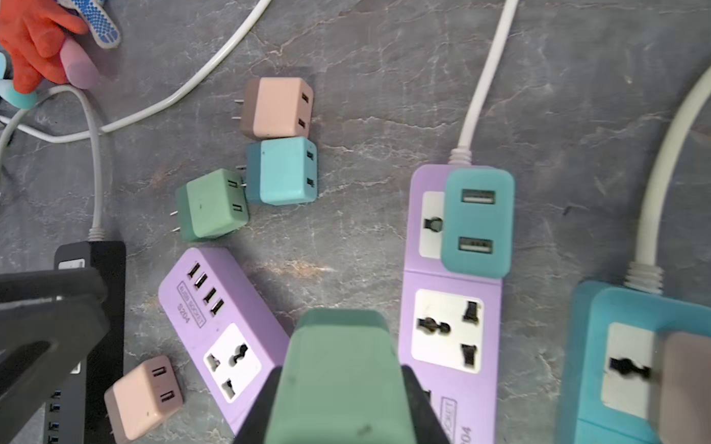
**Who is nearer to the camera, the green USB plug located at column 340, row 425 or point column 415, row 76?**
The green USB plug located at column 340, row 425

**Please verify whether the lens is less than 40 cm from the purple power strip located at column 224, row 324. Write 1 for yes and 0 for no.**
1

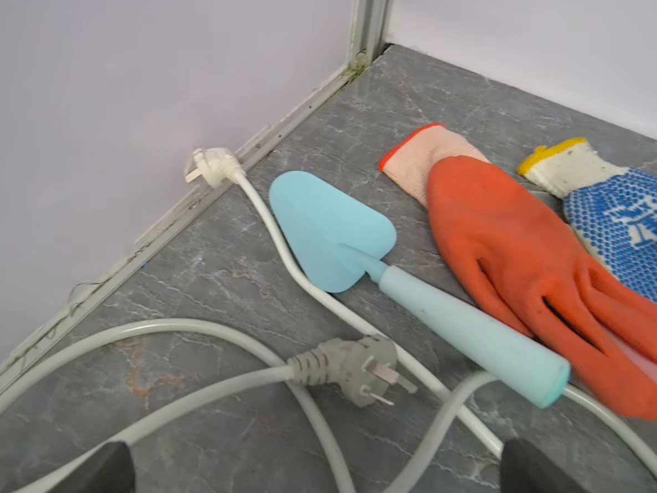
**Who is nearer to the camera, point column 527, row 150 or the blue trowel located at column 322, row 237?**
The blue trowel located at column 322, row 237

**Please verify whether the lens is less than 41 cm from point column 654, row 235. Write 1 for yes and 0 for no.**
1

